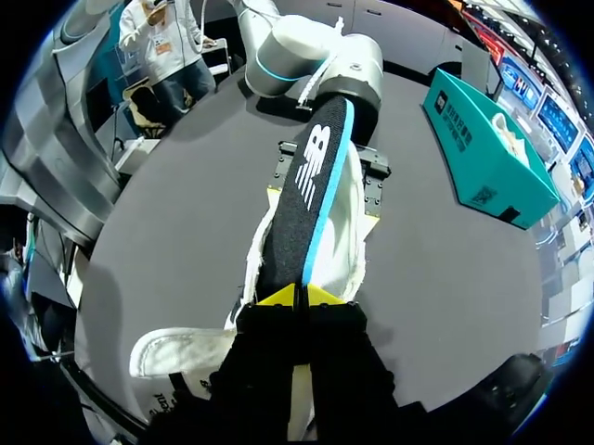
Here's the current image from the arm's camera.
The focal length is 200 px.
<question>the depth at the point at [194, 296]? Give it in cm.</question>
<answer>19.2 cm</answer>
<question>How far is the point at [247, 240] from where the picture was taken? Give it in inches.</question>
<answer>9.1 in</answer>
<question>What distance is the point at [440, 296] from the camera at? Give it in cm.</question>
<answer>19.1 cm</answer>
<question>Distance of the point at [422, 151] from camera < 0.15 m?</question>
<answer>no</answer>
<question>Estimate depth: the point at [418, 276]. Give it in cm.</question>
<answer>20.7 cm</answer>
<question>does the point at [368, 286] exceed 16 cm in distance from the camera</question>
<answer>yes</answer>
